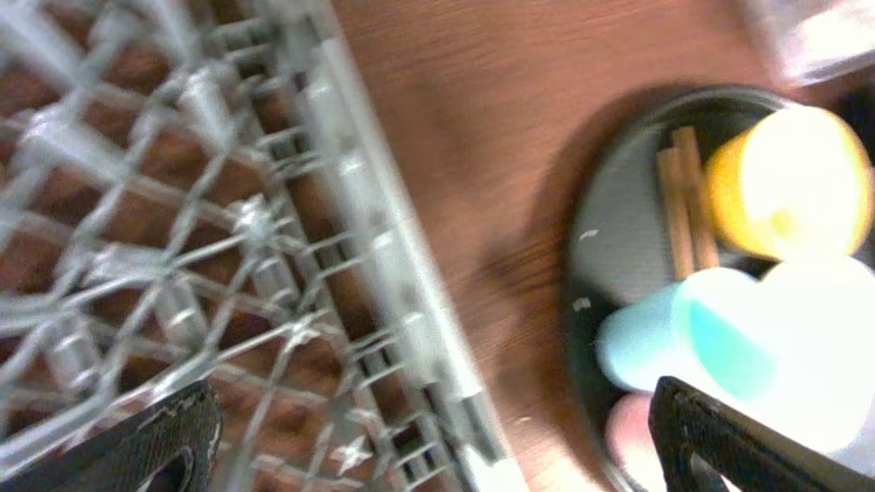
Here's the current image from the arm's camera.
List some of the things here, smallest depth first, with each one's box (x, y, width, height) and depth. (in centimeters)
white dish rack: [0, 0, 525, 491]; 25.1 cm
light blue cup: [597, 268, 180, 134]; 28.7 cm
black tray: [562, 86, 234, 405]; 33.3 cm
wooden chopsticks: [658, 127, 61, 153]; 35.4 cm
yellow cup: [705, 107, 167, 153]; 37.5 cm
clear plastic container: [745, 0, 130, 85]; 40.2 cm

